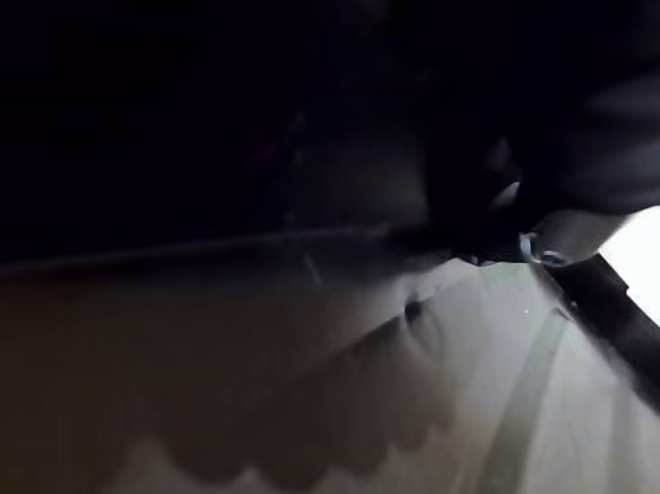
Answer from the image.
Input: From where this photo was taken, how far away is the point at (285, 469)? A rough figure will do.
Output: ~6 cm
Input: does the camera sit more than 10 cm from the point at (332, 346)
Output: No
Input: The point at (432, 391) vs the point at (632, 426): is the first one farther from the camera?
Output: No
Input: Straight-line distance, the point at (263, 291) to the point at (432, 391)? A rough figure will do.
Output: ~4 cm
